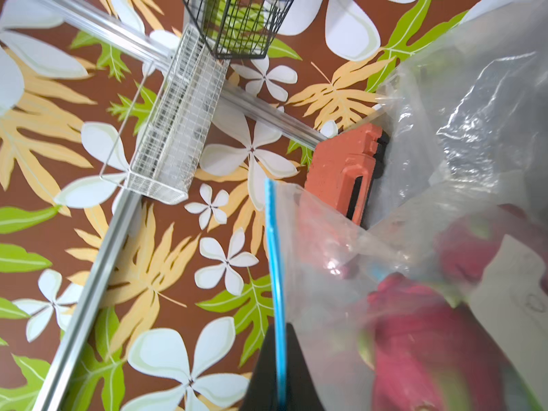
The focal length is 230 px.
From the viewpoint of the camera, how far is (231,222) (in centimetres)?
55.8

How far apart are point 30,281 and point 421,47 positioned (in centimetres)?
74.9

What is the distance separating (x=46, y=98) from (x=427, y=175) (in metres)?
0.678

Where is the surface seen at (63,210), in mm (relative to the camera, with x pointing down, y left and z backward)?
(9, 382, -424)

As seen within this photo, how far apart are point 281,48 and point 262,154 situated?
23.9cm

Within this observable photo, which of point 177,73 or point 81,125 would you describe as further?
point 81,125

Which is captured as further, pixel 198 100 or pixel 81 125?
pixel 81 125

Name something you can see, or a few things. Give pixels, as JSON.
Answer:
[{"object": "blue zip strip", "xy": [276, 266]}]

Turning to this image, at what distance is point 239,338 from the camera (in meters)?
0.531

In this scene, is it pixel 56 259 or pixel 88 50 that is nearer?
pixel 56 259

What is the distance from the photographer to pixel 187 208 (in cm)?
51.8

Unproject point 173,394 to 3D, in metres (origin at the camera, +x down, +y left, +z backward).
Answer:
(0.350, 0.200, -0.460)

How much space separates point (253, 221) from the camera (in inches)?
22.96

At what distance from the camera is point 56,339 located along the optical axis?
39.7cm

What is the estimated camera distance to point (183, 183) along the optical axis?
355 millimetres

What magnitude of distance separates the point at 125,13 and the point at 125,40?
1.89 inches

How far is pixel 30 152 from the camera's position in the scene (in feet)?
1.362

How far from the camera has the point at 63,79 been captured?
0.451 metres
